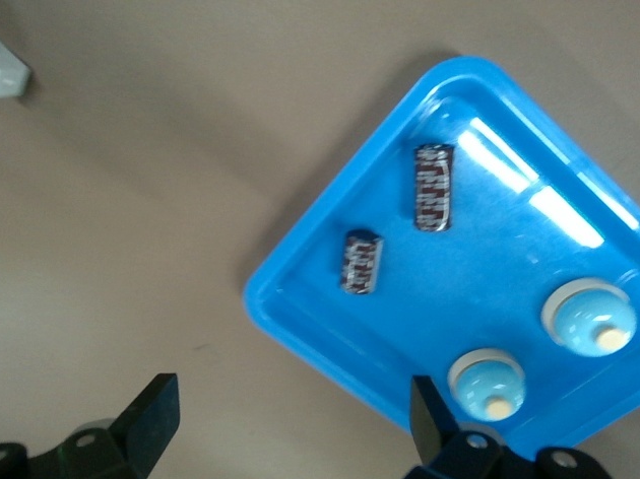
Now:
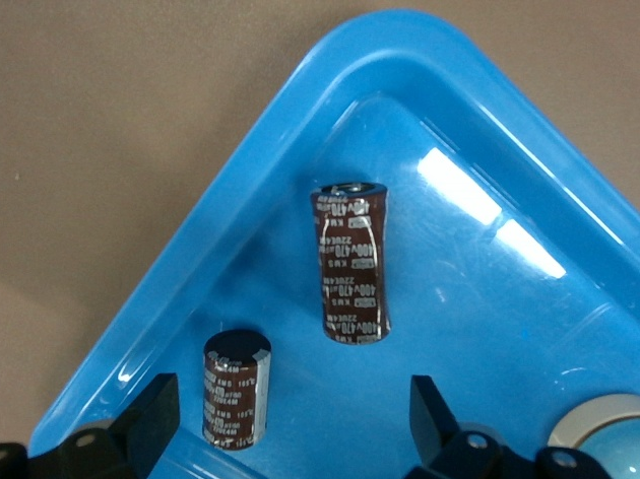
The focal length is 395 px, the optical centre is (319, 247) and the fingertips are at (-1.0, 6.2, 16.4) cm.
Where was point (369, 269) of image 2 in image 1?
[443, 189]
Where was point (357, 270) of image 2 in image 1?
[436, 189]
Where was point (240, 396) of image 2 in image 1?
[367, 260]
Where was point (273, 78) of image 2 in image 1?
[395, 87]
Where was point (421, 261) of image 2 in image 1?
[470, 189]
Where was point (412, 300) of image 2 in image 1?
[463, 213]
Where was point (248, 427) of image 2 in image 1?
[368, 281]
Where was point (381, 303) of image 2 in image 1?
[448, 209]
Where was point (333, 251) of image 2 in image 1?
[424, 179]
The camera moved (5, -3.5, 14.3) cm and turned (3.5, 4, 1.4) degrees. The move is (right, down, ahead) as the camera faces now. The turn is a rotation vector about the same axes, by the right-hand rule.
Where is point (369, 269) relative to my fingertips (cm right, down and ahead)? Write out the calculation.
In image 1: (443, 189)
Lens distortion: small
Corrected for the turn = (443, 189) rotated by (-3.5, -4, -1.4) degrees = (411, 212)
Shift in y = 212 − 269 = -57 px
Pixels from centre = 212 − 247 = -35 px
Depth = (focal length × move down − pixels from centre × move ahead) / shift = (395 × (-3.5) − (-35) × 14.3) / (-57) = (-1382.5 − (-500.5)) / (-57) = -882 / (-57) = 15.5 cm
Right of the camera = (x − centre x) × depth / focal length = (369 − 319) × 15.5 / 395 = 2.0 cm
Down from the camera = (y − centre y) × depth / focal length = (269 − 247) × 15.5 / 395 = 0.9 cm
From the fingertips = (right, down, depth) − fingertips = (2.0, 0.9, 15.5) − (-1.0, 6.2, 16.4) = (3.0, -5.3, -0.9) cm
If I closed now, would that point be between the fingertips? no
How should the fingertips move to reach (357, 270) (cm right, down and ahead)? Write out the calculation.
In image 1: (436, 189)
Lens distortion: small
Corrected for the turn = (436, 189) rotated by (-3.5, -4, -1.4) degrees = (405, 212)
Shift in y = 212 − 270 = -58 px
Pixels from centre = 212 − 247 = -35 px
Depth = (focal length × move down − pixels from centre × move ahead) / shift = (395 × (-3.5) − (-35) × 14.3) / (-58) = (-1382.5 − (-500.5)) / (-58) = -882 / (-58) = 15.2 cm
Right of the camera = (x − centre x) × depth / focal length = (357 − 319) × 15.2 / 395 = 1.5 cm
Down from the camera = (y − centre y) × depth / focal length = (270 − 247) × 15.2 / 395 = 0.9 cm
From the fingertips = (right, down, depth) − fingertips = (1.5, 0.9, 15.2) − (-1.0, 6.2, 16.4) = (2.5, -5.3, -1.2) cm
If I closed now, would that point be between the fingertips? no
